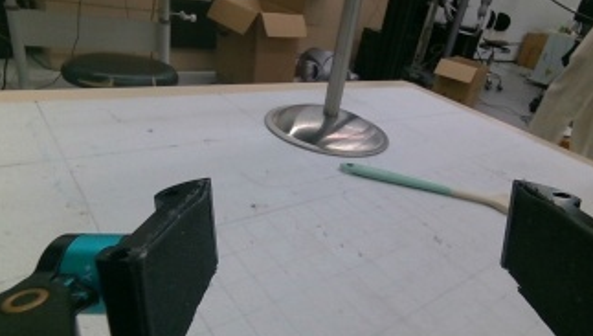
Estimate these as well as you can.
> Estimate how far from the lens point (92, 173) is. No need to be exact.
The photo places point (92, 173) at a depth of 317 millimetres.
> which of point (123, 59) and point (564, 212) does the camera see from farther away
Comparing how far point (123, 59) and point (564, 212) are from the camera, the farther is point (123, 59).
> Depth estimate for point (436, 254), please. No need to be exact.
The z-distance from the camera to point (436, 254) is 290 millimetres.
